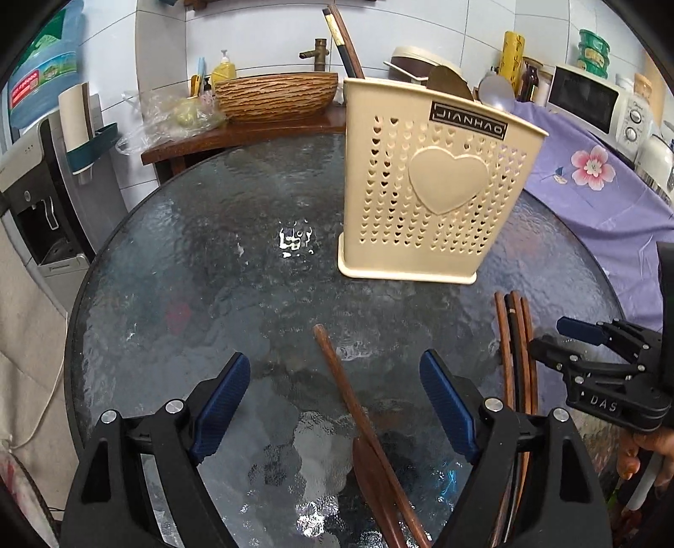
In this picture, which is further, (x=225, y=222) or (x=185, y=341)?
(x=225, y=222)

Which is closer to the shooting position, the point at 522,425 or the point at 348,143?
the point at 522,425

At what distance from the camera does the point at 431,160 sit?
139 millimetres

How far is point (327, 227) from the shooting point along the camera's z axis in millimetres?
272

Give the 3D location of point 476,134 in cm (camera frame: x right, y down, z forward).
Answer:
(8.5, -9.1, 12.1)

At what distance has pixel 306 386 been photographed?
0.520 ft

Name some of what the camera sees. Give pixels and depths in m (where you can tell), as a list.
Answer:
- cream utensil holder (430, 190): 0.156 m
- round glass table (177, 270)

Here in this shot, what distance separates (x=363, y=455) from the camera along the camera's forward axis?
12.5 cm

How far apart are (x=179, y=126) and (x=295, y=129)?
1.162ft

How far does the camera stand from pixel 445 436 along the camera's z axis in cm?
13.6

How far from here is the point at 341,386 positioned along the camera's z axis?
15.7 centimetres

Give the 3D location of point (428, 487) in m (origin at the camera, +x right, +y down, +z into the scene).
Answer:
(0.055, 0.123, 0.113)

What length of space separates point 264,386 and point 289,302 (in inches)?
2.84

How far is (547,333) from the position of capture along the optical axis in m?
0.189

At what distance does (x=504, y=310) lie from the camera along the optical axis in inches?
7.75

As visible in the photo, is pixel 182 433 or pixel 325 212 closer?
pixel 182 433

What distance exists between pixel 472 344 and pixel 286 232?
207mm

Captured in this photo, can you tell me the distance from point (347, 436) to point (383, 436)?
0.022m
